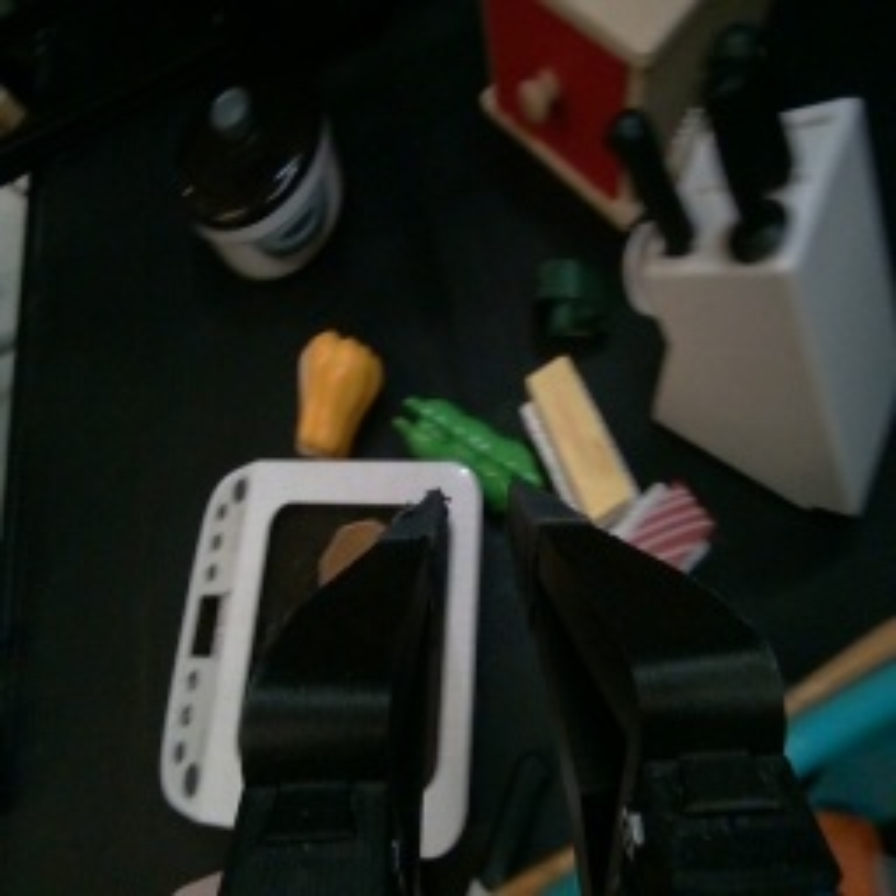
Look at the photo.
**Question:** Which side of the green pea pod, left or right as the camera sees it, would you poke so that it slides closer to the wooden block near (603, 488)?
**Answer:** left

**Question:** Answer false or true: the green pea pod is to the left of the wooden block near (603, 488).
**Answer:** true

